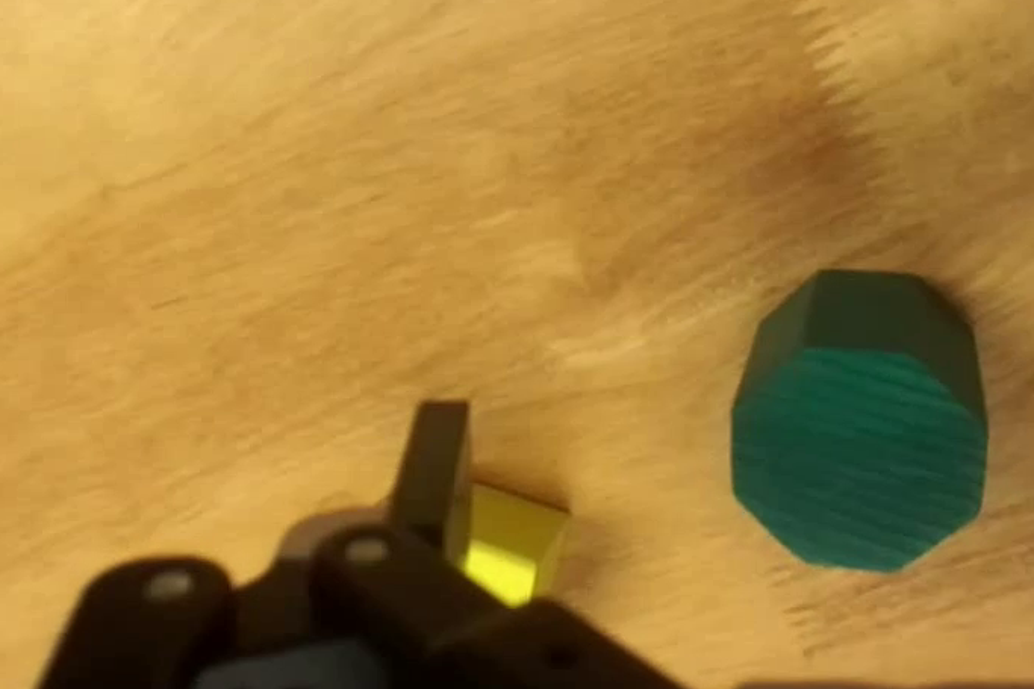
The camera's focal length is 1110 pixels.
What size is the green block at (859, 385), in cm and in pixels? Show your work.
Physical size ≈ 5.1 cm
Edge pixels: (859, 271), (859, 570)
Size in the image = 570 - 271 = 299 px
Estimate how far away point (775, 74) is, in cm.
18.8
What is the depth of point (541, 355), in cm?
22.1
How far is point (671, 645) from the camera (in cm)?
23.8
